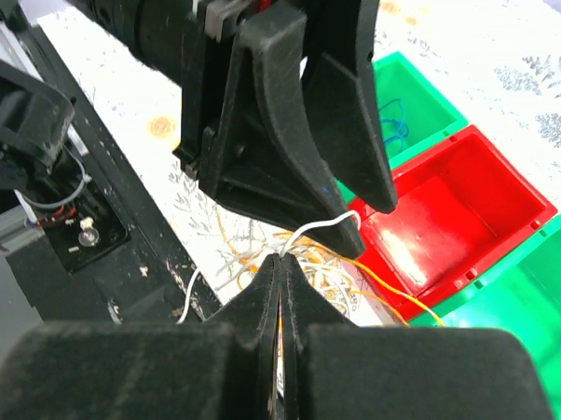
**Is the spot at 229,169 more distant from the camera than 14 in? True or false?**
false

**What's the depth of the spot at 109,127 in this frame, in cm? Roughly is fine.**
45

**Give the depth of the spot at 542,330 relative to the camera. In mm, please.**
369

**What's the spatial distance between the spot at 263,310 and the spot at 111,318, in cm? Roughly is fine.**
32

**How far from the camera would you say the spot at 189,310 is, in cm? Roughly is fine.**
37

